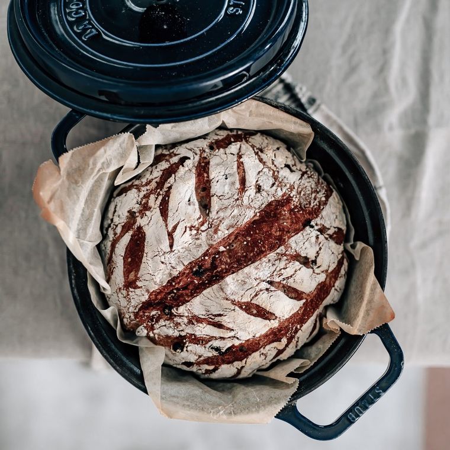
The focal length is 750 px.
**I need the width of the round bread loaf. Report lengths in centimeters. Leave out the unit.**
19.0

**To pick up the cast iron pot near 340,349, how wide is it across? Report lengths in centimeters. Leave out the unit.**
24.8

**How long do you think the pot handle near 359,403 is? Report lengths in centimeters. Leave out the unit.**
9.8

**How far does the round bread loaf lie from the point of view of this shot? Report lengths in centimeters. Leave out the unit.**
57.1

